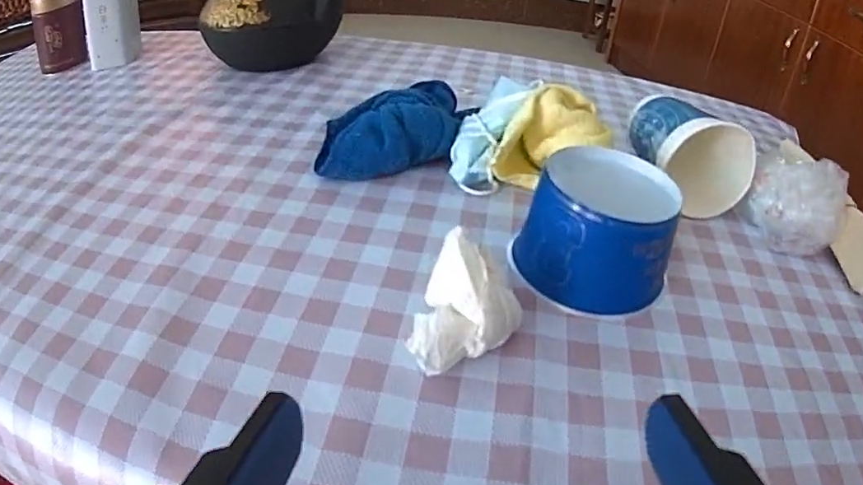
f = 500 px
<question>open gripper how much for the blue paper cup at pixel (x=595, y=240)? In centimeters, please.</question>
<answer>7.0 cm</answer>
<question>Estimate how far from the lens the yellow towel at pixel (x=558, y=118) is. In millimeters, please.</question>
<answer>284 mm</answer>
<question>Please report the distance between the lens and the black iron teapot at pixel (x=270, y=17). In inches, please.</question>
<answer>15.2 in</answer>
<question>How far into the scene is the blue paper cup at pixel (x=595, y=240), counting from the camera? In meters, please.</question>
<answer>0.212 m</answer>
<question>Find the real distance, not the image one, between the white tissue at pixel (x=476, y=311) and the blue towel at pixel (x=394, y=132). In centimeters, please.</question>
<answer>14.5 cm</answer>
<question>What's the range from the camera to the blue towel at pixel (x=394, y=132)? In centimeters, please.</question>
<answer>28.5 cm</answer>
